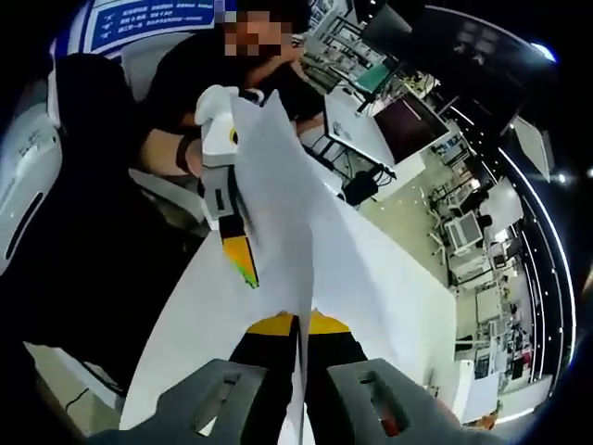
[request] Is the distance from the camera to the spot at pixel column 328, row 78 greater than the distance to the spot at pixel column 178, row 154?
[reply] yes
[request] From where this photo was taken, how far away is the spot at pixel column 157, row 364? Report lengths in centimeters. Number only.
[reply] 18.7
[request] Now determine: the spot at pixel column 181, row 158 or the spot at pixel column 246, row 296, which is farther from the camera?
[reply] spot at pixel column 246, row 296
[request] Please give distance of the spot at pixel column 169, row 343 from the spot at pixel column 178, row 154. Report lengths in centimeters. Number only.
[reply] 29.8
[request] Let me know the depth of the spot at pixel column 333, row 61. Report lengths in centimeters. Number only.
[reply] 300.2
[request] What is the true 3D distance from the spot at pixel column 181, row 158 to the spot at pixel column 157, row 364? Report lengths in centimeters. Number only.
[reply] 32.9
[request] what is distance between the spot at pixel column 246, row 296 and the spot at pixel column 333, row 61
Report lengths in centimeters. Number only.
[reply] 455.5
